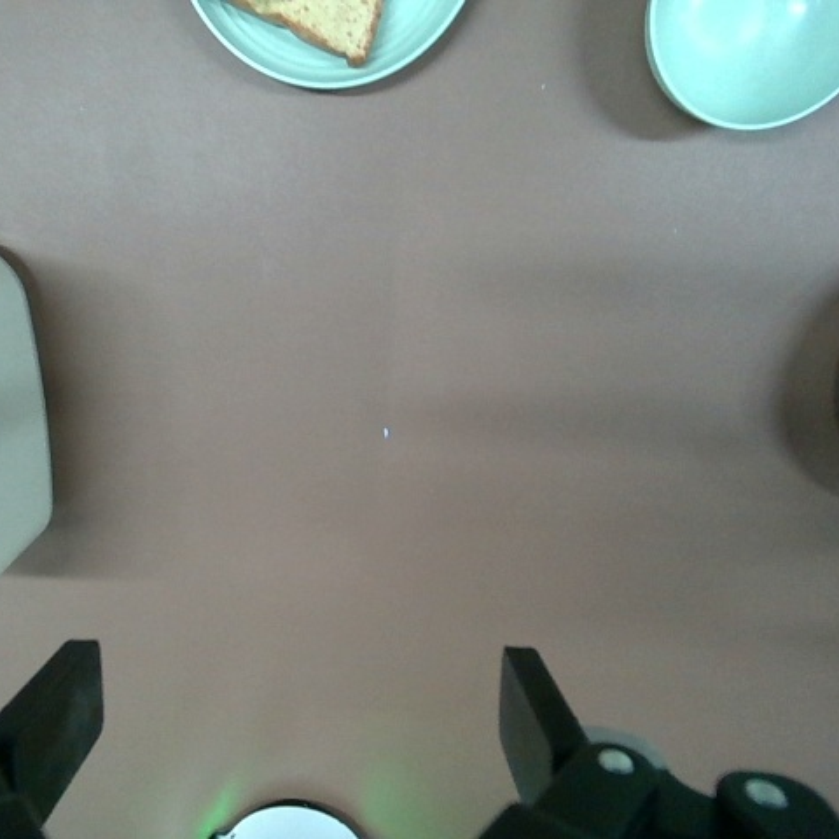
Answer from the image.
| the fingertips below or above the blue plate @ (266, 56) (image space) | below |
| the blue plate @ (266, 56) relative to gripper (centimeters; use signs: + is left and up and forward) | [4.2, 28.2, 30.8] |
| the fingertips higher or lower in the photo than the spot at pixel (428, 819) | higher |
